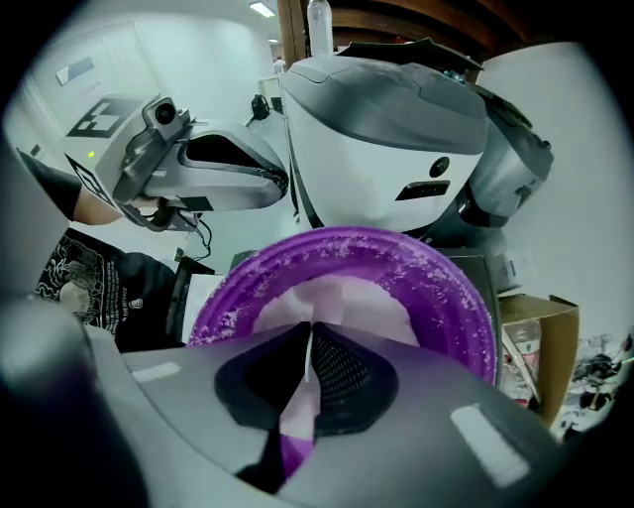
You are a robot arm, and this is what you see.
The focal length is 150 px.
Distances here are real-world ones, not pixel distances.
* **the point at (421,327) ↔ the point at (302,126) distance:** 0.365m
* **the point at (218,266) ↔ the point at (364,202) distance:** 1.366m
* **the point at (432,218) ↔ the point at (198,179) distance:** 0.594m
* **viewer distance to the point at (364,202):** 0.315m
